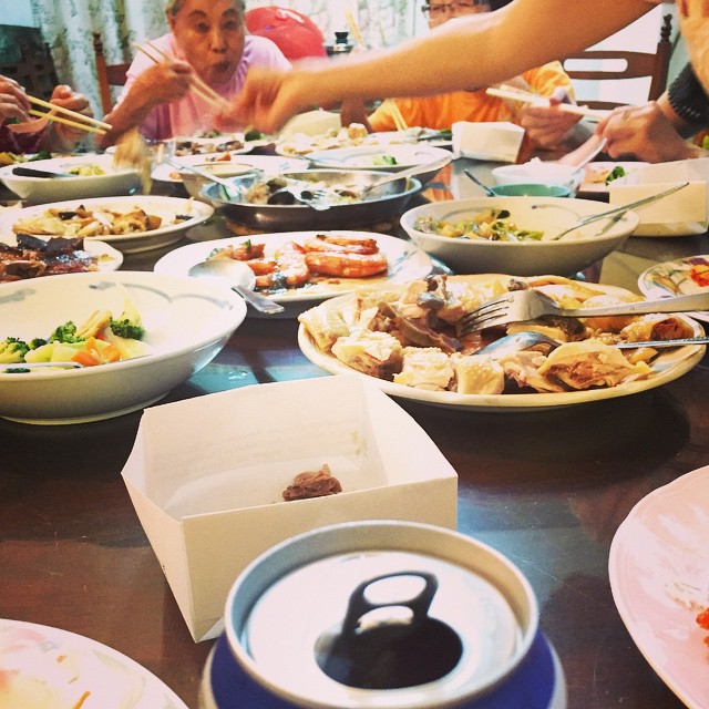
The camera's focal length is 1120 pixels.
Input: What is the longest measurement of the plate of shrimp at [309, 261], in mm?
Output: 260 mm.
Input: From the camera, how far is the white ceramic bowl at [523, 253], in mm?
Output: 1010 mm.
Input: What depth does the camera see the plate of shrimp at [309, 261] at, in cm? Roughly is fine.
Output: 106 cm.
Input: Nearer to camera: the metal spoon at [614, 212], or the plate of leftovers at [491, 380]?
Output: The plate of leftovers.
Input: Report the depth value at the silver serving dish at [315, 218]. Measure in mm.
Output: 1190 mm.
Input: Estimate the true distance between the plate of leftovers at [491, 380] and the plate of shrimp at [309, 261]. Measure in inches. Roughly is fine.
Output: 13 in.
